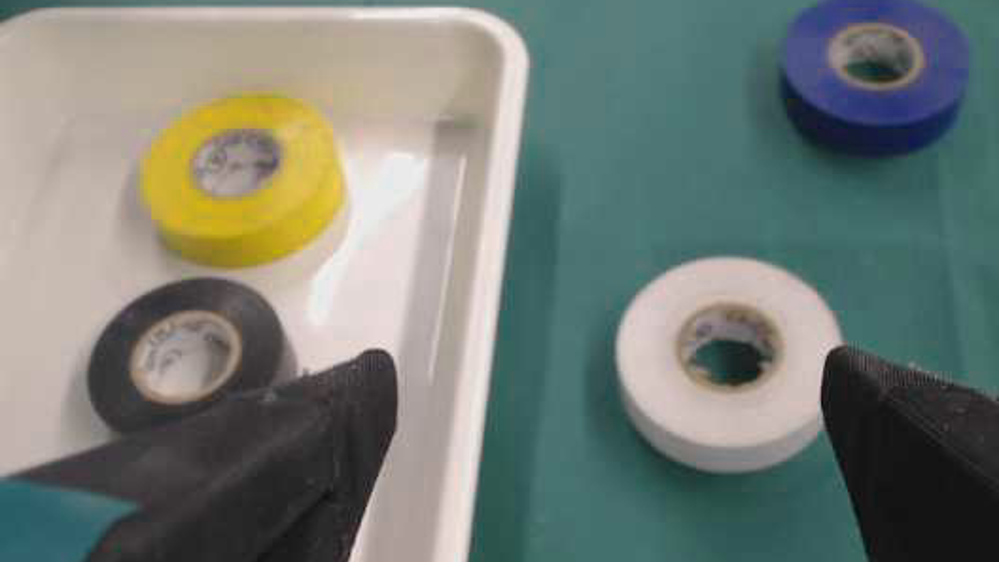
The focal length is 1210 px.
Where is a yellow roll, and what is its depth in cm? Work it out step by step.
Position in the image: (241, 180)
Endpoints: (150, 212), (335, 150)
Size in pixels = sqrt((335 - 150)^2 + (212 - 150)^2) = 195 px
True size ≈ 7.2 cm
Depth = focal length * true size / size in pixels = 1210 * 7.2 / 195 = 44.7 cm
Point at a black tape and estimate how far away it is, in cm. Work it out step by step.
Position in the image: (216, 313)
Endpoints: (87, 384), (274, 313)
Size in pixels = sqrt((274 - 87)^2 + (384 - 313)^2) = 200 px
True size ≈ 6.6 cm
Depth = focal length * true size / size in pixels = 1210 * 6.6 / 200 = 39.9 cm
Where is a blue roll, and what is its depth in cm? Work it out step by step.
Position in the image: (873, 57)
Endpoints: (782, 73), (967, 73)
Size in pixels = 967 - 782 = 185 px
True size ≈ 7.2 cm
Depth = focal length * true size / size in pixels = 1210 * 7.2 / 185 = 47.1 cm
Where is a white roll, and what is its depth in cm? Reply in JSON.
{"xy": [708, 424], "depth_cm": 39.1}
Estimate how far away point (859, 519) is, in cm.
14.9
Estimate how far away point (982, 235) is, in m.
0.451
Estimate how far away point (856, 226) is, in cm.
45.6
